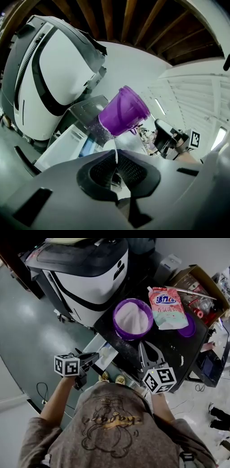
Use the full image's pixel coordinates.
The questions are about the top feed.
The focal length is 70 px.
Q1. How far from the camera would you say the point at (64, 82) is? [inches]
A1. 11.3 in or so.

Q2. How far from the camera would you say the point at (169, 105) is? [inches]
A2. 108.0 in or so.

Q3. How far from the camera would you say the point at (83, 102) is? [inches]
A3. 9.9 in or so.

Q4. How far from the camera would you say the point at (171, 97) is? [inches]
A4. 88.1 in or so.

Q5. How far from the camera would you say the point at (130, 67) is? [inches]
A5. 48.6 in or so.

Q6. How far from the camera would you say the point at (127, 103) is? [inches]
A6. 8.4 in or so.

